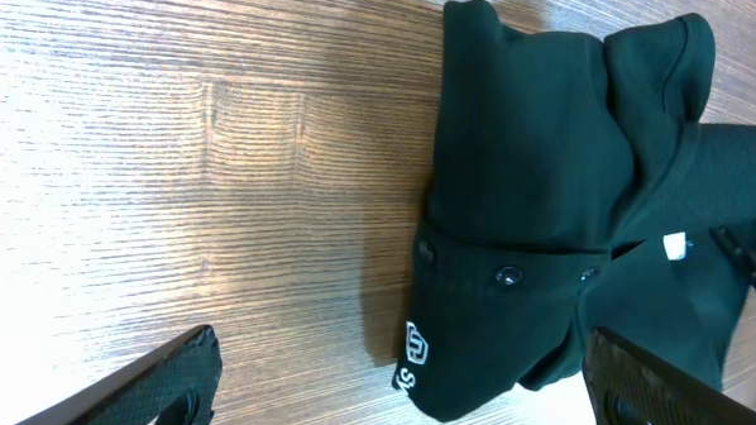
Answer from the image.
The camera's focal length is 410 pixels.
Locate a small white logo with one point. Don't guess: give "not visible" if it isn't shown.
(x=415, y=344)

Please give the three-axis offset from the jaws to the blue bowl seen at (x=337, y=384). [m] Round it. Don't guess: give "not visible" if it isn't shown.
not visible

